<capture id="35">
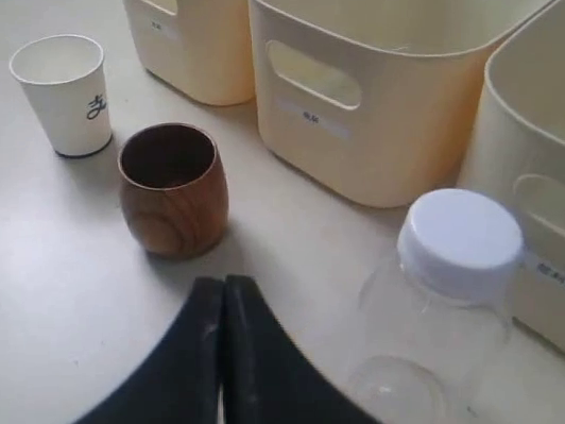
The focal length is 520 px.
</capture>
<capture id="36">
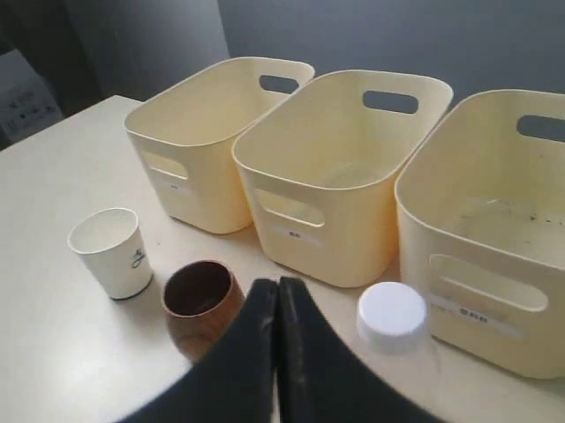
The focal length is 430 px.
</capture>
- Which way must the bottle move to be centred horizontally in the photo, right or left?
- Left.
